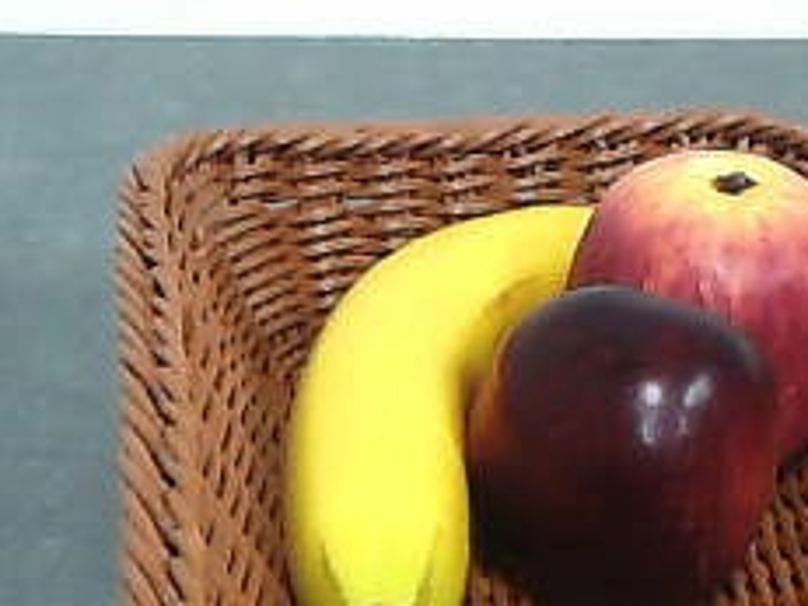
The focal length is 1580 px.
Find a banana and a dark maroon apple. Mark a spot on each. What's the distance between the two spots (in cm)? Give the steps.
Banana: at (400, 355), depth ≈ 34.0 cm
Dark maroon apple: at (627, 408), depth ≈ 30.1 cm
Gap across the image ≈ 4.5 cm
Depth gap = 34.0 - 30.1 = 3.9 cm
Total distance = √(gap across the image² + depth gap²) = √(4.5² + 3.9²) = 6.0 cm
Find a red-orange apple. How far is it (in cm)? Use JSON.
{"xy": [725, 232], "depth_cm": 34.4}
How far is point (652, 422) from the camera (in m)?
0.301
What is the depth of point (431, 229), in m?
0.429
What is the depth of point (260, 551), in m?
0.305
